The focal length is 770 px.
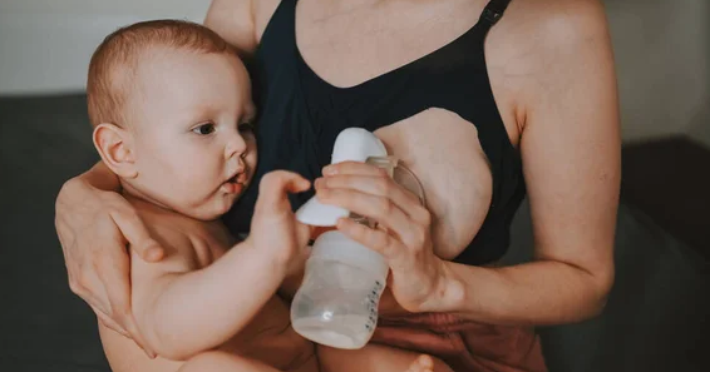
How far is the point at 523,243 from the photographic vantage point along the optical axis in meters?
1.41

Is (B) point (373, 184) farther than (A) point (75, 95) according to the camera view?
No

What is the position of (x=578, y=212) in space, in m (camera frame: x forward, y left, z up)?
(0.75, -0.22, -0.03)

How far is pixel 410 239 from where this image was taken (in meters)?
0.60

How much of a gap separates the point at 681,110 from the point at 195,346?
1540 mm

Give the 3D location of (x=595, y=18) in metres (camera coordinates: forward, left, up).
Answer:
(0.71, -0.22, 0.16)

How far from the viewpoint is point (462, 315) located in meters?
0.72

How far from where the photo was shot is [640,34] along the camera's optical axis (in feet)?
5.75

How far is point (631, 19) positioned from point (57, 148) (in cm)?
127

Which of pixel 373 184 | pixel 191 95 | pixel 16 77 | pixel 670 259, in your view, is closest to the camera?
pixel 373 184

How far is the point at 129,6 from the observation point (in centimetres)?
168

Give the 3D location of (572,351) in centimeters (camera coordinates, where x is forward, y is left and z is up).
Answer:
(116, -33, -25)

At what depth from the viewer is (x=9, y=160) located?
1483mm

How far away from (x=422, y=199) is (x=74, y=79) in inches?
47.6

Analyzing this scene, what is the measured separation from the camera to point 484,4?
29.7 inches

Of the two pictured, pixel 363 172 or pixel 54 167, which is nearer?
pixel 363 172

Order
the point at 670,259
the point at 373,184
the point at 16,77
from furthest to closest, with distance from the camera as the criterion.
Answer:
the point at 16,77
the point at 670,259
the point at 373,184

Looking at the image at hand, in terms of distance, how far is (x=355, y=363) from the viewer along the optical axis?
783 mm

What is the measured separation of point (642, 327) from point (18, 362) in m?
0.94

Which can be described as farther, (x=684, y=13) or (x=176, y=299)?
(x=684, y=13)

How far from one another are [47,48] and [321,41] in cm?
106

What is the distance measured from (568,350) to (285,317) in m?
0.55

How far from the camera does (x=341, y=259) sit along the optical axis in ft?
1.99
